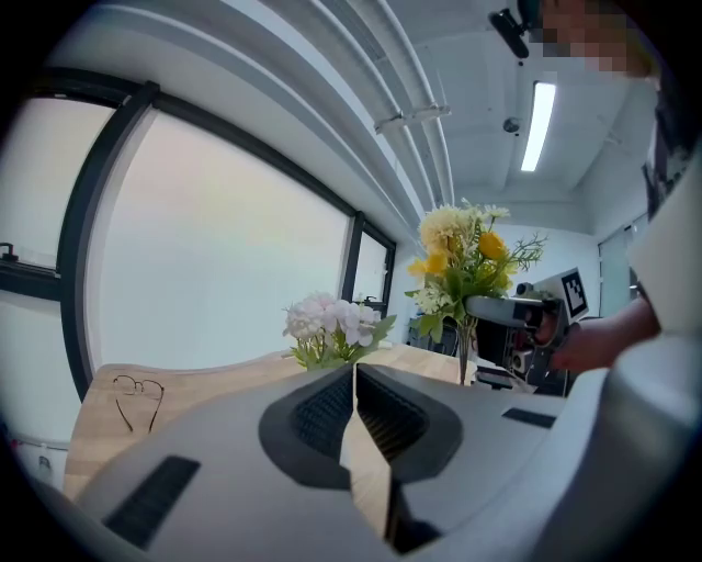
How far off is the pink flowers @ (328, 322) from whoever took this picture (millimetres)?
Approximately 177mm.
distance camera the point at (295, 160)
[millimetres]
Approximately 854mm.
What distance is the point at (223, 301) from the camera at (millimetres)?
Approximately 722mm.
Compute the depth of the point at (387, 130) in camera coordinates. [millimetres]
Approximately 734mm.
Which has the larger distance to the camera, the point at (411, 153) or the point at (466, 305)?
The point at (411, 153).
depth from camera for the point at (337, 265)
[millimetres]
Approximately 1407mm.
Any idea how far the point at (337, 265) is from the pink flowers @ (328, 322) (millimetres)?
Approximately 1248mm.
